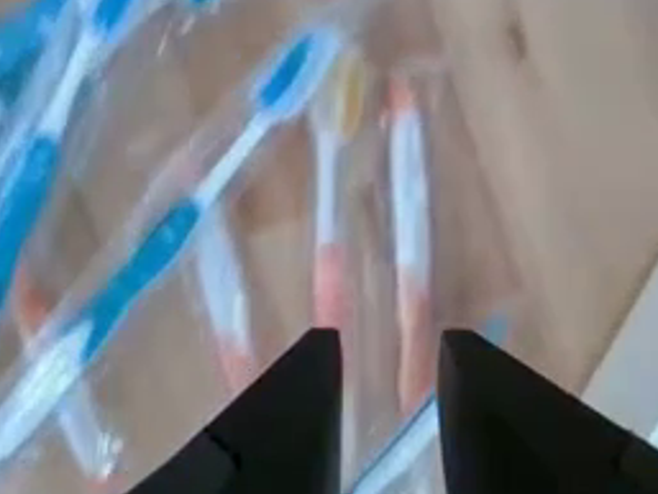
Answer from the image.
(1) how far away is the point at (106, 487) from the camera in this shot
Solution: Roughly 29 cm.
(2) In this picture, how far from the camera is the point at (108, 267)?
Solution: It's 27 cm away.
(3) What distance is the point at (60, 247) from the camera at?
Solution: 26 cm.
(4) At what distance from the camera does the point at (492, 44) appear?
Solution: Looks like 26 cm.
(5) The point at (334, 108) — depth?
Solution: I'd estimate 26 cm.
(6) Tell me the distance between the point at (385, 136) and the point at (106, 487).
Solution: Best guess: 15 cm.
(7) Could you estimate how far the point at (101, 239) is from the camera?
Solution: 26 cm, roughly.
